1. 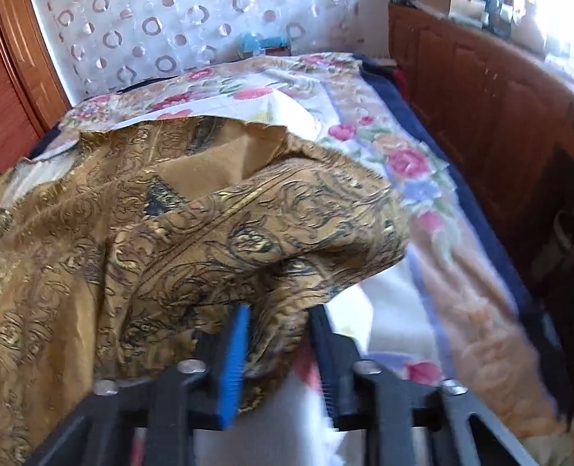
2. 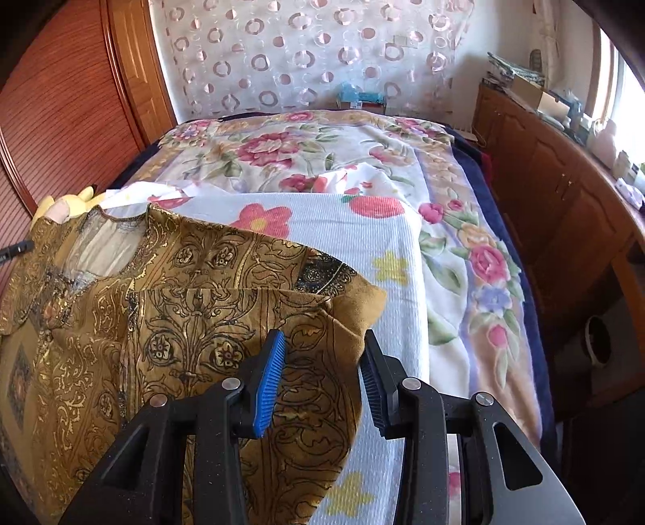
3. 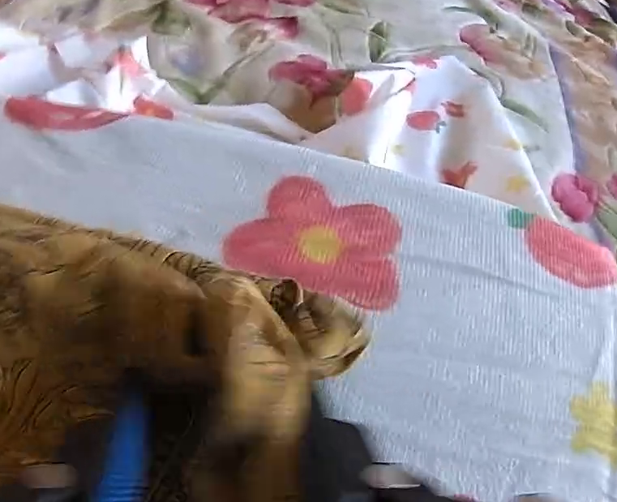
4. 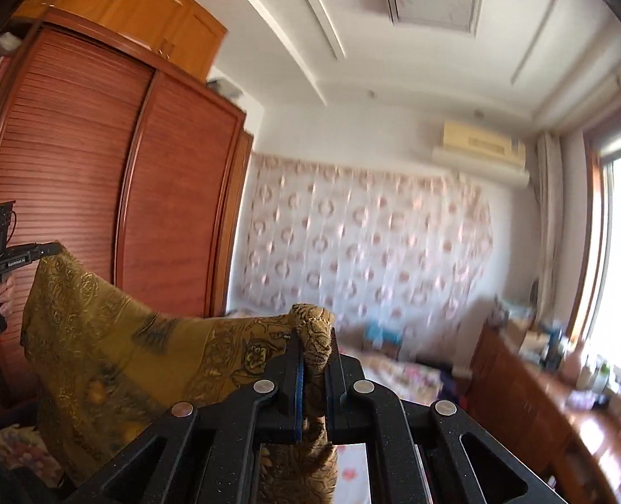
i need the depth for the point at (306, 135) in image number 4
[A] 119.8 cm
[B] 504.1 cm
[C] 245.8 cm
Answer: [C] 245.8 cm
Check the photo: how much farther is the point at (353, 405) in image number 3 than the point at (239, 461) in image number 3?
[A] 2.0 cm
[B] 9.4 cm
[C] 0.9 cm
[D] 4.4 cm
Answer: [D] 4.4 cm
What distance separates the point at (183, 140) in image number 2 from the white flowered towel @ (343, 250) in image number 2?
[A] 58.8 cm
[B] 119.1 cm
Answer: [B] 119.1 cm
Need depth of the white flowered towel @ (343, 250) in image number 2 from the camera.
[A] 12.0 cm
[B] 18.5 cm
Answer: [B] 18.5 cm
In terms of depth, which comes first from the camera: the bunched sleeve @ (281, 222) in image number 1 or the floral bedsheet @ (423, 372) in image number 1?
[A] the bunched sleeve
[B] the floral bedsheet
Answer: [A] the bunched sleeve
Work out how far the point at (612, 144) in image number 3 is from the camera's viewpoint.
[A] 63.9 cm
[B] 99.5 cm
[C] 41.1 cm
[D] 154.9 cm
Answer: [A] 63.9 cm
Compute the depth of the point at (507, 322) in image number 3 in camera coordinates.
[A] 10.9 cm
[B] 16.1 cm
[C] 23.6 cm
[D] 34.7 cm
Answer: [B] 16.1 cm
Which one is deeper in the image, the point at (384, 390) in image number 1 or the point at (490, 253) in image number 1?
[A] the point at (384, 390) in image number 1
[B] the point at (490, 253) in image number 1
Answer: [B] the point at (490, 253) in image number 1
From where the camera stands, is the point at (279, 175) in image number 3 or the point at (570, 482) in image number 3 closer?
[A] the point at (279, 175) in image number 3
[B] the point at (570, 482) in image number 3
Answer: [B] the point at (570, 482) in image number 3
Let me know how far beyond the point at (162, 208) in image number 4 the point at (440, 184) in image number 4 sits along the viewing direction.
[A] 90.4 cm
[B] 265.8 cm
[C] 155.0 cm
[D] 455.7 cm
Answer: [A] 90.4 cm
